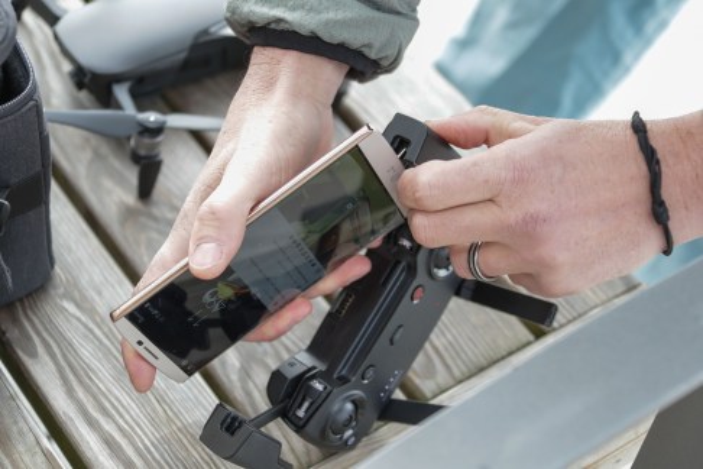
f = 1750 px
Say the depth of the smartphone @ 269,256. 81.1 cm.
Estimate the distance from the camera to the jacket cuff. 86.8 cm.
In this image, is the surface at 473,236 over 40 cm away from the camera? Yes.
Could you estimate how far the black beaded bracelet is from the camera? 77.7 cm.
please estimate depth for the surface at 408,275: 84.0 cm.
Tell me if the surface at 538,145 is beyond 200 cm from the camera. No.
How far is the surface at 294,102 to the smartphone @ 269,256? 9.5 cm.
